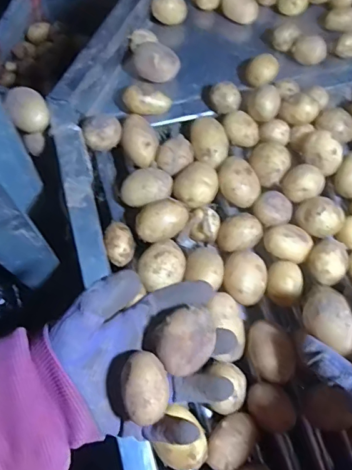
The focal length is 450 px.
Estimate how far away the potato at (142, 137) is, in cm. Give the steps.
Edges: (138, 115), (138, 167)
True span ≈ 5.9 cm
Span in pixels = 167 - 115 = 52 px
Distance from the camera = focal length × true span / span in pixels = 450 × 5.9 / 52 = 51.1 cm
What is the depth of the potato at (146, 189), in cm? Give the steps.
Edges: (120, 187), (172, 187)
True span ≈ 5.6 cm
Span in pixels = 172 - 120 = 52 px
Distance from the camera = focal length × true span / span in pixels = 450 × 5.6 / 52 = 48.5 cm
